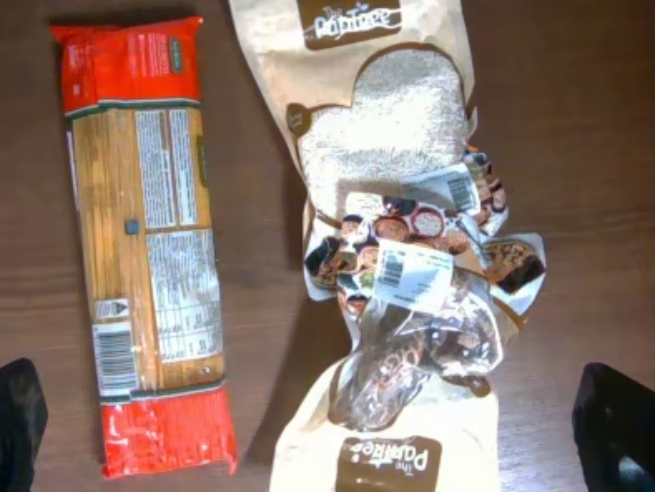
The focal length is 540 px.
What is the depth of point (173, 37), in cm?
34.9
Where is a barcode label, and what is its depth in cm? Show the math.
Pixel: (113, 356)
Edges: (110, 324), (120, 395)
Span in the image = sqrt((120 - 110)^2 + (395 - 324)^2) = 72 px
Actual span: about 4.4 cm
Depth = focal length * actual span / span in the image = 540 * 4.4 / 72 = 33.0 cm
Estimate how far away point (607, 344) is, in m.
0.405
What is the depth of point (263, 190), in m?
0.380
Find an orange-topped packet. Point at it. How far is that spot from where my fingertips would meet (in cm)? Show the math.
Where the fingertips would meet: at (310, 389), depth: about 9.5 cm
Orange-topped packet: at (128, 67), depth: about 34.0 cm
Forward = object depth - fingertip depth = 34.0 - 9.5 = 24.5 cm
Right of the fingertips: about -11.5 cm
Down from the fingertips: about -11.3 cm
Total distance = sqrt(forward^2 + right^2 + down^2) = sqrt(24.5^2 + (-11.5)^2 + (-11.3)^2) = 29.3 cm
